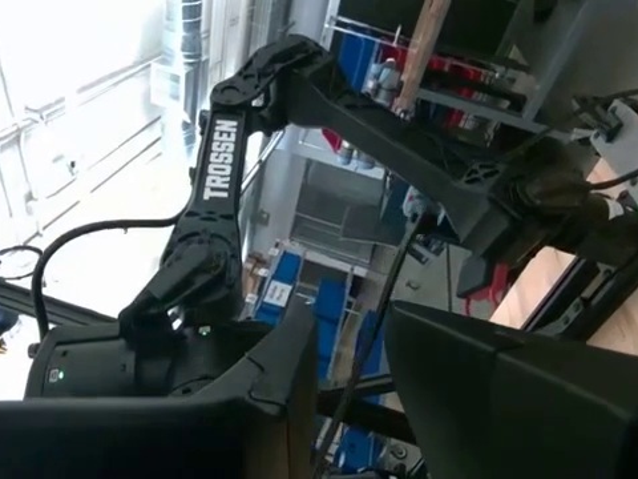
Query: Pick the nearer of the surface at (117,31) and the surface at (351,143).
A. the surface at (351,143) B. the surface at (117,31)
Result: A
Query: how far away is the surface at (68,23) from the camera in this shot
A. 33.2 ft B. 13.7 ft C. 21.4 ft D. 8.8 ft
Result: D
Query: In this picture, how far from the camera is the surface at (360,262)?
A. 15.6 ft B. 9.5 ft
Result: A
Query: how far away is the surface at (302,73) from the camera in this shot
A. 1.4 ft B. 2.0 ft
Result: A
Query: Say how far the surface at (68,23) is from the surface at (302,73).
A. 5.7 ft B. 9.9 ft C. 3.3 ft D. 1.9 ft
Result: B
